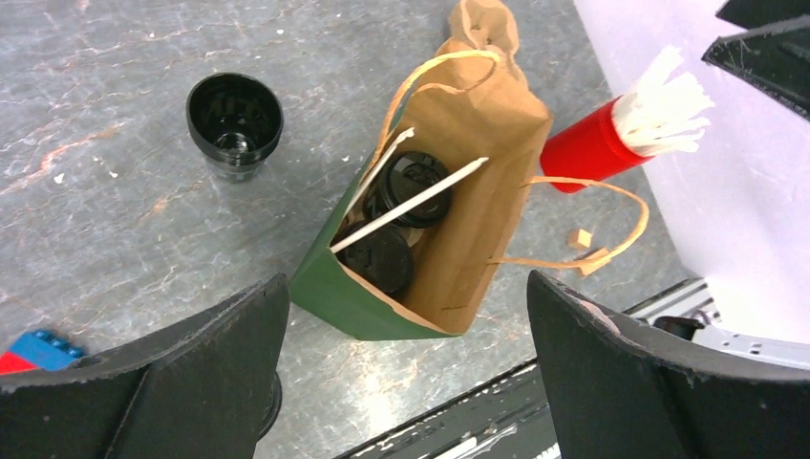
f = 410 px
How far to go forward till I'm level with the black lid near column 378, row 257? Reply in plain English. The approach-axis offset between the TCP and the black lid near column 378, row 257 is 16.8 cm.
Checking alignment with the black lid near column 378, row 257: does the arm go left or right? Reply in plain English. In this image, the black lid near column 378, row 257 sits on the gripper's left.
